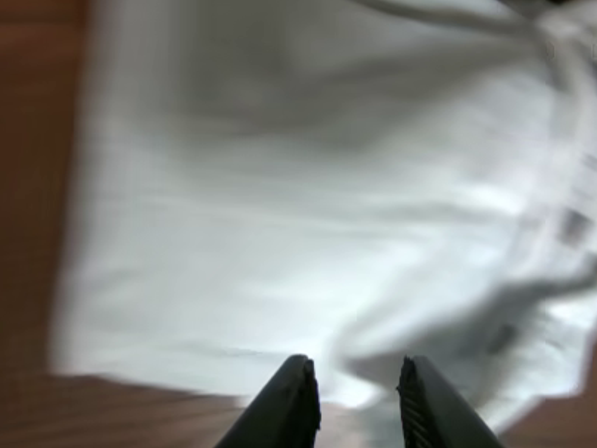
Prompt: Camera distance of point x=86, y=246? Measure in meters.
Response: Roughly 0.224 meters.

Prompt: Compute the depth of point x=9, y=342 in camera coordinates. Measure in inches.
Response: Its depth is about 9.1 inches.

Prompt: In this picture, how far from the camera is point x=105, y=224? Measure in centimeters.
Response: It's 22.2 centimeters away.

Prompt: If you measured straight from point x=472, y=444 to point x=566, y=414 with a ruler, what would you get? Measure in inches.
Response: It comes to 9.8 inches.

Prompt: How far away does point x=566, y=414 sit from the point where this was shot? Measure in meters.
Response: Depth: 0.254 meters.

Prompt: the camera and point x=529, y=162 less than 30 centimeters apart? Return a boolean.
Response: true

